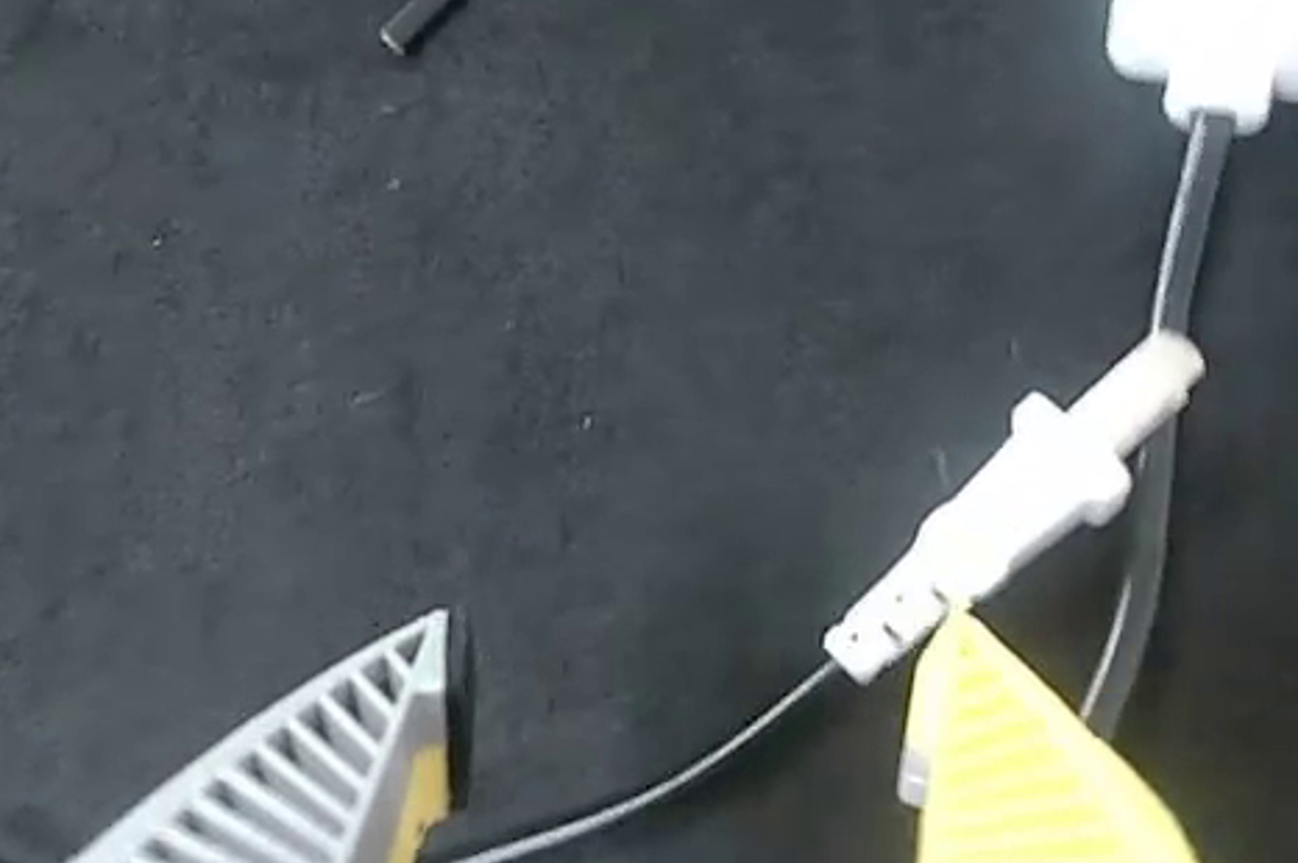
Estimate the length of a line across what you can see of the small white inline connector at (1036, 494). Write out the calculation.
True size ≈ 5.0 cm
Edges: (902, 655), (1174, 331)
Size in pixels = √((1174 - 902)² + (655 - 331)²) = 423 px
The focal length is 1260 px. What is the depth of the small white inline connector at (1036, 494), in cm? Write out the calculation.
Depth = focal length × true size / size in pixels = 1260 × 5.0 / 423 = 14.9 cm
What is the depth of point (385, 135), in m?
0.192
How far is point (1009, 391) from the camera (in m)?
0.165
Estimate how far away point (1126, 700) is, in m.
0.152
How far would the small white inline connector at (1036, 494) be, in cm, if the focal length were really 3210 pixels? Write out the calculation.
Depth = focal length × true size / size in pixels = 3210 × 5.0 / 423 = 37.9 cm
